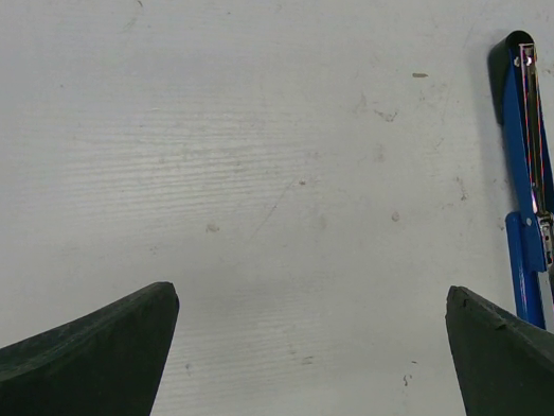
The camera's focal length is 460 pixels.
The forward offset of the blue stapler at column 532, row 227 from the gripper's fingertips along the approach axis is 0.157 m.
Aligning the TCP with the blue stapler at column 532, row 227 requires a shift to the right.
